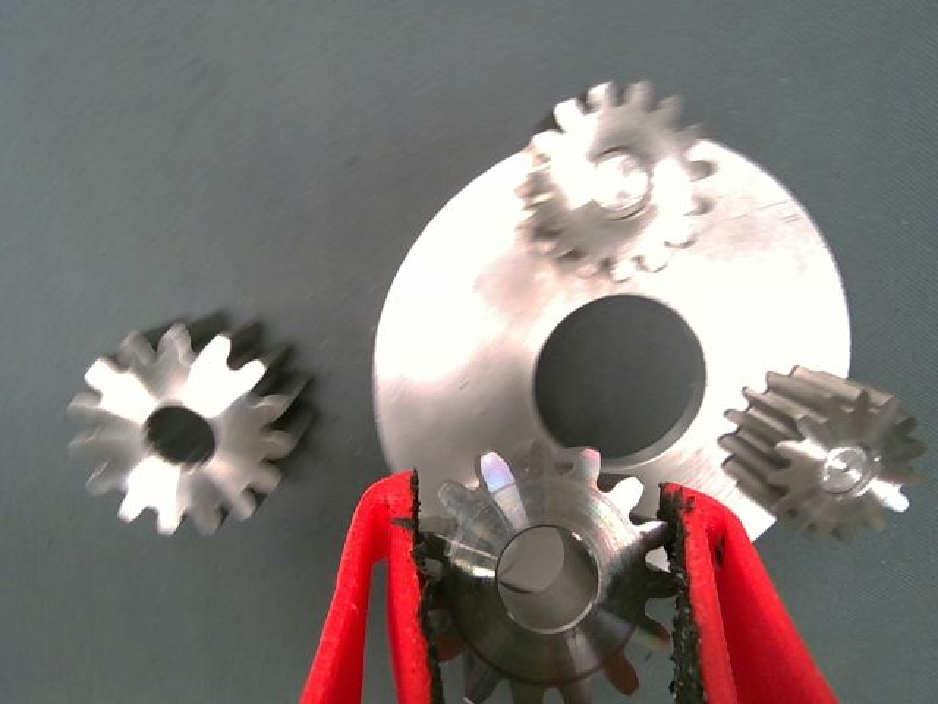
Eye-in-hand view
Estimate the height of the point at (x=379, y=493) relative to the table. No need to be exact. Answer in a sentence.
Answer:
Relative to the table, the height of the point at (x=379, y=493) is 80 millimetres.
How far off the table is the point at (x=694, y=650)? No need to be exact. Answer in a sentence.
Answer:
Relative to the table, the height of the point at (x=694, y=650) is 105 millimetres.
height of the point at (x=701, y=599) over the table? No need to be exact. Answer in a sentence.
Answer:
Relative to the table, the height of the point at (x=701, y=599) is 101 millimetres.
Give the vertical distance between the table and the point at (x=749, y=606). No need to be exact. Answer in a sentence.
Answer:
The point at (x=749, y=606) is 100 millimetres above the table.
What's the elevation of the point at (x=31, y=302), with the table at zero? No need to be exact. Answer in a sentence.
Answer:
Measured up from the table, the point at (x=31, y=302) is at 0 millimetres.
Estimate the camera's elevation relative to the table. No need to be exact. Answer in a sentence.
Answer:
The lens's height over the table is 161 millimetres.
